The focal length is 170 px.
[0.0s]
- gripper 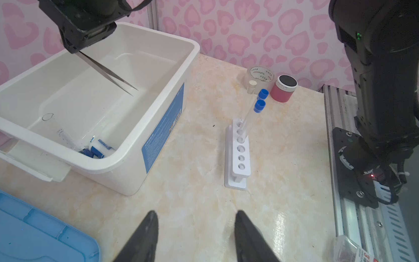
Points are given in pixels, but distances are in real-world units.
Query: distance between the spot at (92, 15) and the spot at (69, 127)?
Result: 26.1cm
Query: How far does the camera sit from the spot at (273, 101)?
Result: Around 56.4cm.
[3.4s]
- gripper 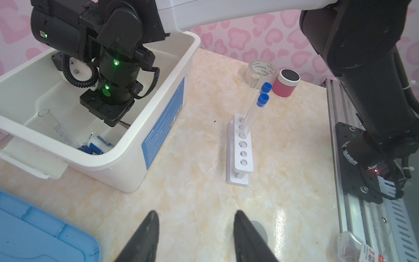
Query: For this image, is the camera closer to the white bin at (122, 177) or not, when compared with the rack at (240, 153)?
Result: yes
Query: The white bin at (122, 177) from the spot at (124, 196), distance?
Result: About 9.4cm.
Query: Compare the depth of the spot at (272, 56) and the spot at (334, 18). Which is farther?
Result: I think the spot at (272, 56).
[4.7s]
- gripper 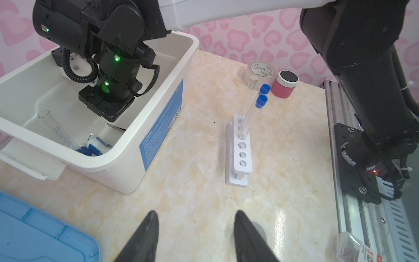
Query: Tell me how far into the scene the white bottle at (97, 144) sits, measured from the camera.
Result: Looks like 33.3cm.
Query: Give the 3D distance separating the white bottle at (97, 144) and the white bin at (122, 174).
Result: approx 14.3cm
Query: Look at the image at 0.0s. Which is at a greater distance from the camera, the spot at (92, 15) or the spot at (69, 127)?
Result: the spot at (69, 127)
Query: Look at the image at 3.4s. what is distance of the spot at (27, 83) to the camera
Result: Roughly 24.5cm.
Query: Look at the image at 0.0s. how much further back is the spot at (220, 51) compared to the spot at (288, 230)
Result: About 37.2cm.
